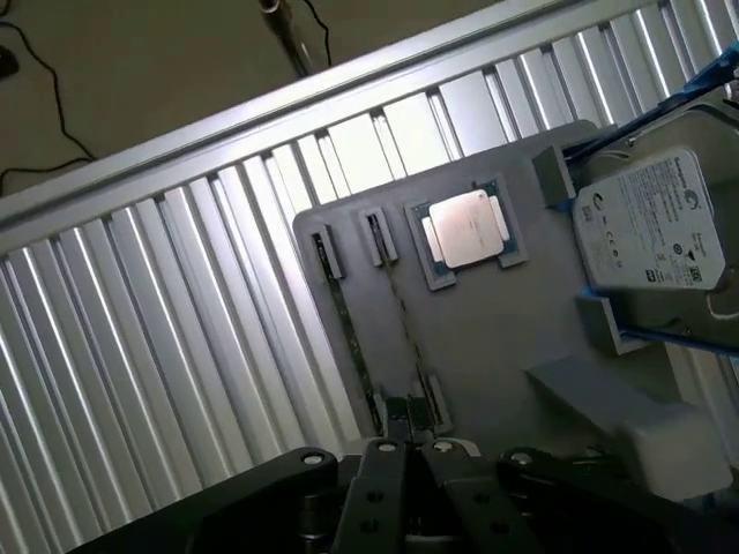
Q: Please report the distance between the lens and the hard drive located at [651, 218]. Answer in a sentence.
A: From where the picture was taken, the hard drive located at [651, 218] is about 20.6 cm away.
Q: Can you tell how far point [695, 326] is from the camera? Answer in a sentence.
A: Seen from the camera, point [695, 326] lies at a depth of 20.0 cm.
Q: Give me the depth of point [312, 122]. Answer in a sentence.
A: Looking through the camera, point [312, 122] is about 30.4 cm away.
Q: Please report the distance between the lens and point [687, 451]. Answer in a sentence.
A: As far as I can tell, point [687, 451] is 15.7 cm from the camera.
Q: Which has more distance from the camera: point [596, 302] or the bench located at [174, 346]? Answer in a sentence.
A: In terms of distance to the camera, between the bench located at [174, 346] and point [596, 302] the larger belongs to the bench located at [174, 346].
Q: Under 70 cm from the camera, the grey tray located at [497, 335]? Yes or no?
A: yes
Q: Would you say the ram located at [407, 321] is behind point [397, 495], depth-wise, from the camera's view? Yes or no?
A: yes
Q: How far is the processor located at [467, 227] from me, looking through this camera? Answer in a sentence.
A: The camera sees the processor located at [467, 227] at a depth of 28.0 cm.
